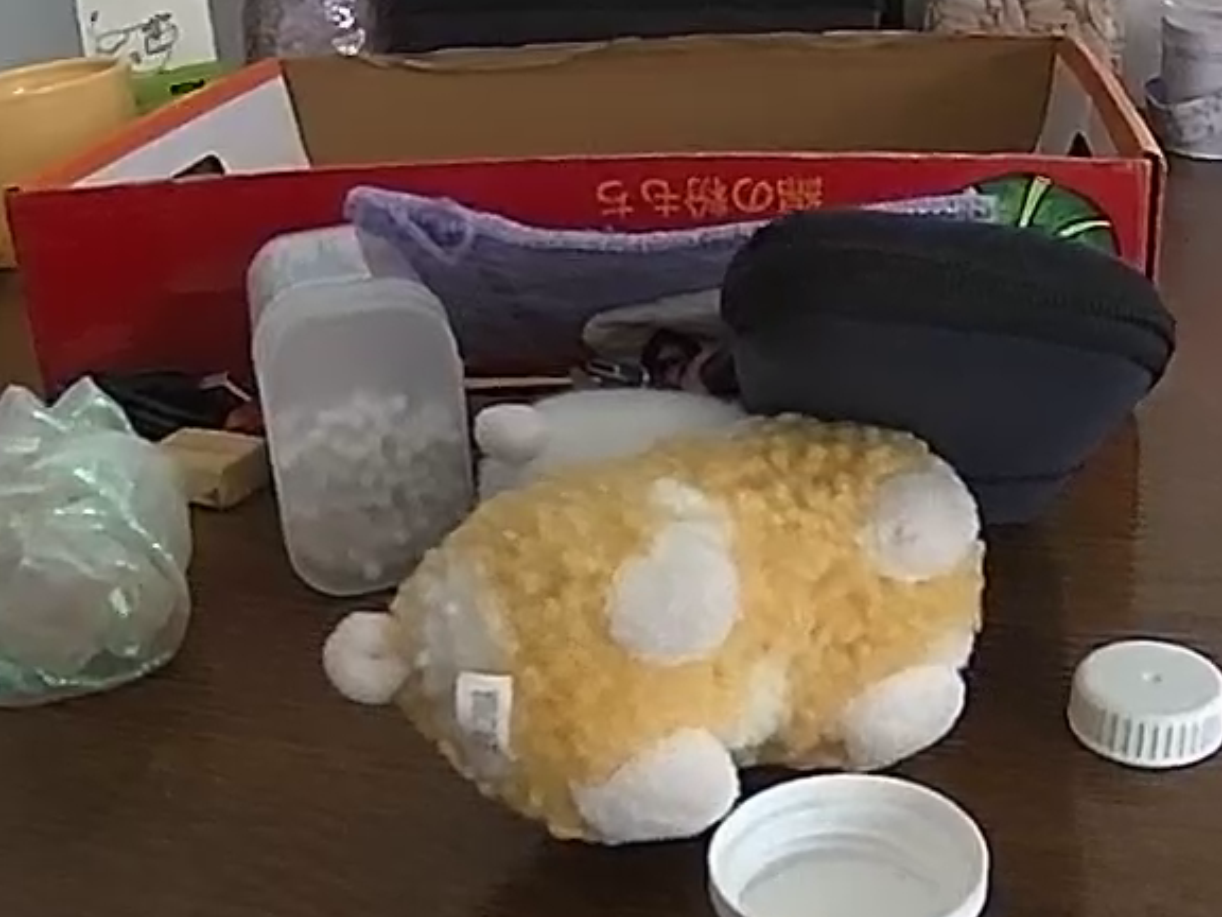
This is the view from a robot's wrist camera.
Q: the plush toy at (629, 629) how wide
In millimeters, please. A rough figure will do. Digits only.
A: 56
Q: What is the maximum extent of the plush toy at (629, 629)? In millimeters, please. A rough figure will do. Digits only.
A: 96
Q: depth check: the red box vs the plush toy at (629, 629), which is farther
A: red box
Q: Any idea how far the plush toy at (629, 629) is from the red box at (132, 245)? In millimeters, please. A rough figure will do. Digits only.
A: 274
